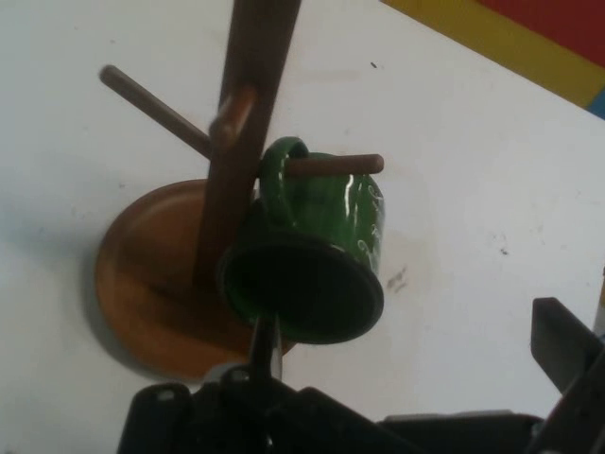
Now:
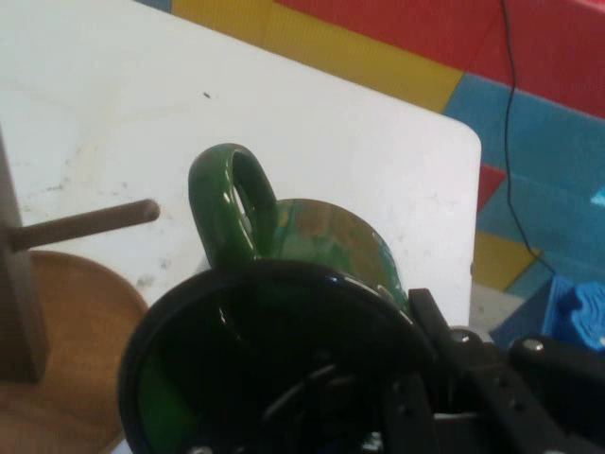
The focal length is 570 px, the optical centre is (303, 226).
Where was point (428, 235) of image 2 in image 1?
[567, 230]
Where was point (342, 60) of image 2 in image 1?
[491, 44]
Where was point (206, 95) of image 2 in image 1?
[373, 65]
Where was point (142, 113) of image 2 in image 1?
[315, 73]
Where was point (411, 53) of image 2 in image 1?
[565, 47]
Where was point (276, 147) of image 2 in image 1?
[431, 122]
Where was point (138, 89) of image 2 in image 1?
[314, 51]
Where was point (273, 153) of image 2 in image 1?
[428, 128]
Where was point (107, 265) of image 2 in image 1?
hidden
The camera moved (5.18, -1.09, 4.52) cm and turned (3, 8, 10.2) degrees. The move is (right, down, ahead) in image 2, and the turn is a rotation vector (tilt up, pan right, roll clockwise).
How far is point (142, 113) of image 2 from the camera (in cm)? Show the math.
In image 1: (315, 73)
Lens distortion: small
Corrected for the turn = (315, 73) rotated by (-3, -8, -10.2) degrees = (211, 110)
Parallax in x = 211 - 142 = 69 px
Pixels from centre = 211 - 303 = -92 px
Depth = (focal length * move right - pixels from centre * move ahead) / parallax = (570 * 5.18 - (-92) * 4.52) / 69 = (2952.6 - (-415.84)) / 69 = 3368.44 / 69 = 48.8 cm
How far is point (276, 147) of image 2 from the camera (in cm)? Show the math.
In image 1: (431, 122)
Lens distortion: small
Corrected for the turn = (431, 122) rotated by (-3, -8, -10.2) degrees = (332, 141)
Parallax in x = 332 - 276 = 56 px
Pixels from centre = 332 - 303 = 29 px
Depth = (focal length * move right - pixels from centre * move ahead) / parallax = (570 * 5.18 - 29 * 4.52) / 56 = (2952.6 - 131.08) / 56 = 2821.52 / 56 = 50.4 cm
